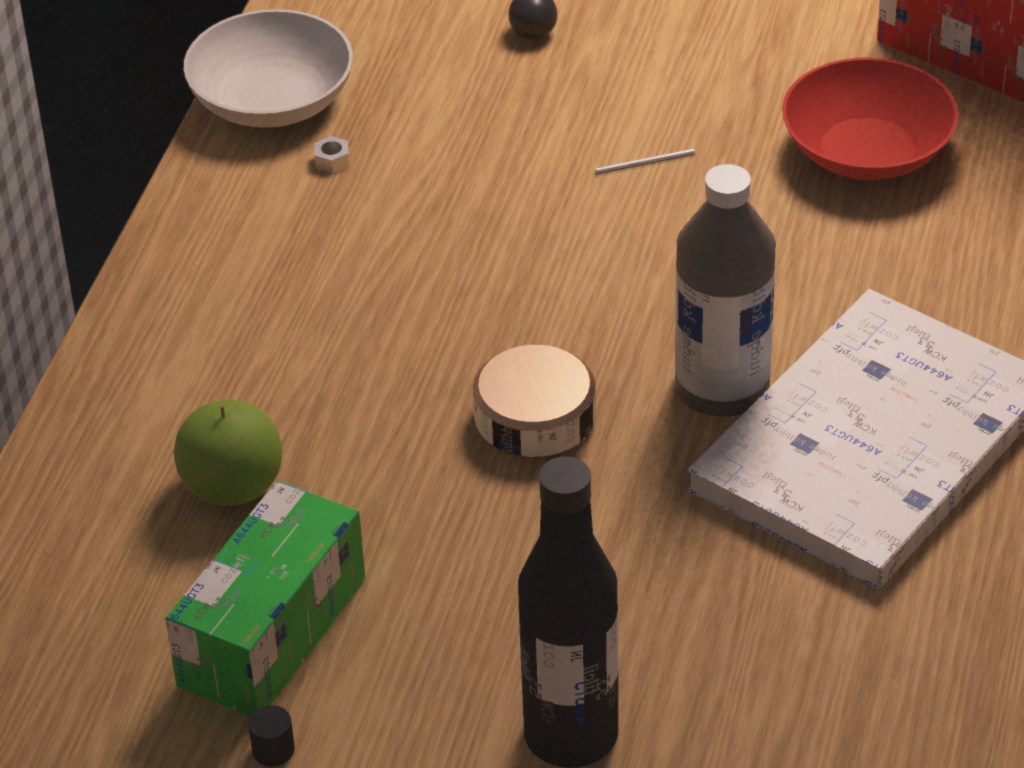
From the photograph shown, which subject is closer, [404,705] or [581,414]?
[404,705]

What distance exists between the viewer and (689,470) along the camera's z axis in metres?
2.023

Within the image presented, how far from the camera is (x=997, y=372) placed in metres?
2.083

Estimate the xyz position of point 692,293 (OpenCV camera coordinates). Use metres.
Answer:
(0.122, -0.061, 2.021)

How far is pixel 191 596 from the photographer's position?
1890mm

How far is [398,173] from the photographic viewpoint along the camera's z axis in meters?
2.290

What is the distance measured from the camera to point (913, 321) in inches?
83.57

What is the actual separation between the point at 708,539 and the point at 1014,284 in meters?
0.342

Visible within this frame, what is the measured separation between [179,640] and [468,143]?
578 millimetres

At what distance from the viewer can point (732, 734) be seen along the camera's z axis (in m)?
1.883

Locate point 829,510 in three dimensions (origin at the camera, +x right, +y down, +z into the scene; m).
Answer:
(0.212, 0.084, 1.992)

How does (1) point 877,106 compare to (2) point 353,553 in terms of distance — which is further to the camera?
(1) point 877,106

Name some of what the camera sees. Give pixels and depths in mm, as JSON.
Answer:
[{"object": "bottle", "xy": [568, 627], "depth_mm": 1776}, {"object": "box", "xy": [266, 599], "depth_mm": 1886}]

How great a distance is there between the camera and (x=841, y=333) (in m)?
2.116

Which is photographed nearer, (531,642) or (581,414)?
(531,642)

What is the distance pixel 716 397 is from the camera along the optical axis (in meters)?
2.076

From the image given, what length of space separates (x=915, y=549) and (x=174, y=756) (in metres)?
0.509

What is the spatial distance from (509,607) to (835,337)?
32.7 centimetres
